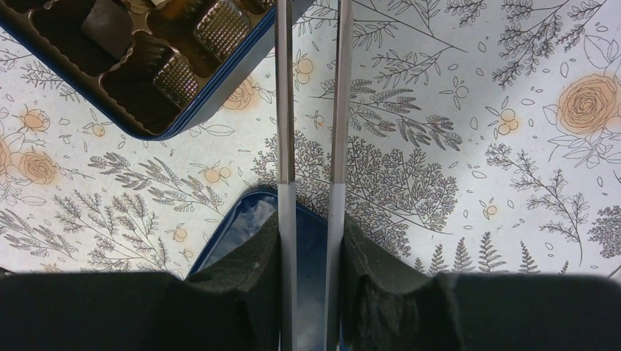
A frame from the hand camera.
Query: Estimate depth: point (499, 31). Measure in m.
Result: Point (499, 31) sits about 0.197 meters away.
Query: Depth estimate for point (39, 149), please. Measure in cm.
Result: Approximately 24.0 centimeters.
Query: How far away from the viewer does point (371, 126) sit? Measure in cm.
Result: It's 22.2 centimeters away.
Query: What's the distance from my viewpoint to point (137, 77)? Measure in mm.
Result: Its depth is about 194 millimeters.
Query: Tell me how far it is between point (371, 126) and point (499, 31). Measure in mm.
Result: Close to 98 millimeters.
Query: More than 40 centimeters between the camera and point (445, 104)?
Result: no
